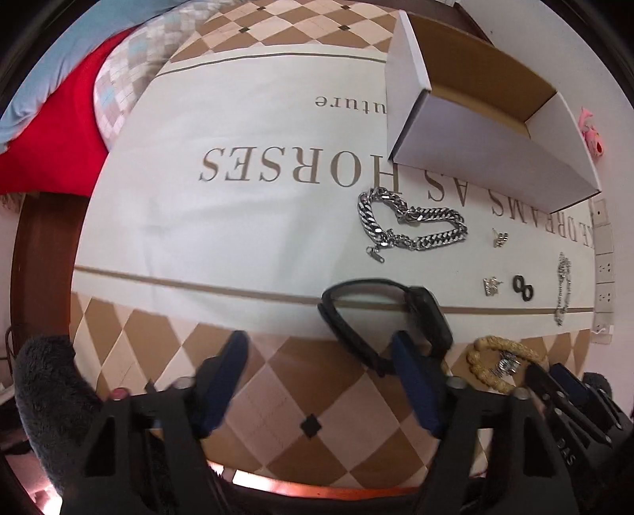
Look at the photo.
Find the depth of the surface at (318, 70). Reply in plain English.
The camera is 164 mm from the surface at (318, 70).
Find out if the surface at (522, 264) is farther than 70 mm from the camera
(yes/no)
yes
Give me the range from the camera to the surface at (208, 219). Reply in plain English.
About 148 mm from the camera.
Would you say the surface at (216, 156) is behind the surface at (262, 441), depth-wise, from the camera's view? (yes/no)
yes
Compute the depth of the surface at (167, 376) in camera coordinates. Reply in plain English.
It's about 135 mm away.
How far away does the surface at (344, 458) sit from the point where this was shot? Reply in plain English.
The surface at (344, 458) sits about 130 mm away.
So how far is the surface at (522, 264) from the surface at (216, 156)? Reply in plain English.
Around 252 mm, point to point.
